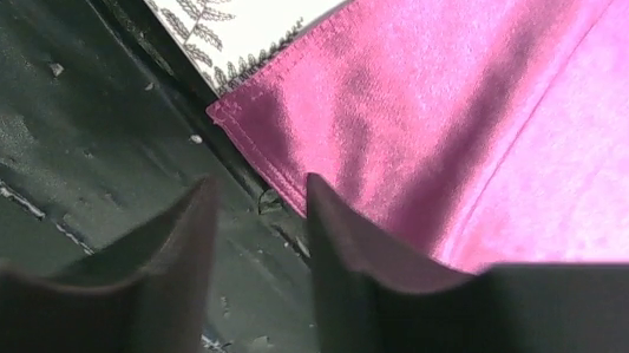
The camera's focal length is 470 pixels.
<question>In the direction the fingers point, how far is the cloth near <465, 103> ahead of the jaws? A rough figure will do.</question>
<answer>Approximately 42 millimetres</answer>
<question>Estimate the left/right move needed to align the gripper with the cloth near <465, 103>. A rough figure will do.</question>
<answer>Right: 80 millimetres</answer>
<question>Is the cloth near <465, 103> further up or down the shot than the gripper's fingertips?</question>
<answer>Up</answer>
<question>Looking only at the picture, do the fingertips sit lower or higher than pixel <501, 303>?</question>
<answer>Higher</answer>
